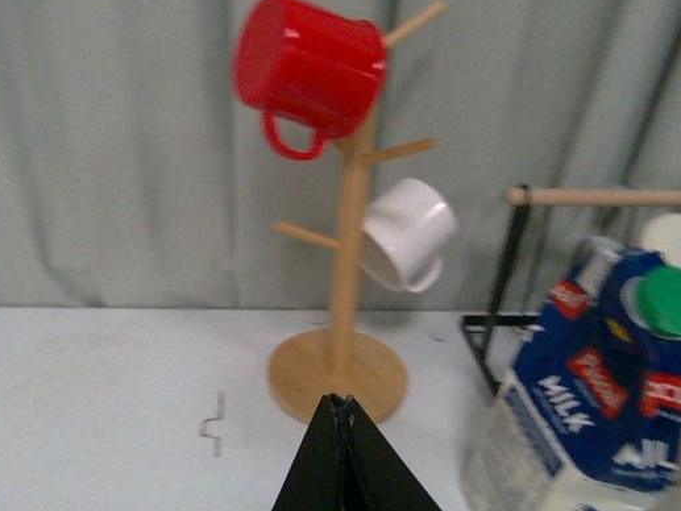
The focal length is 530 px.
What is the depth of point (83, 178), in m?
0.459
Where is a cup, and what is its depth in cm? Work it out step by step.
Position in the image: (308, 63)
Opposite edges: (279, 151), (328, 11)
Size in pixels = sqrt((328 - 279)**2 + (151 - 11)**2) = 148 px
Actual size ~ 8.2 cm
Depth = focal length * actual size / size in pixels = 530 * 8.2 / 148 = 29.4 cm
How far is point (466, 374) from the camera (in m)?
0.497
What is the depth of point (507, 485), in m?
0.321
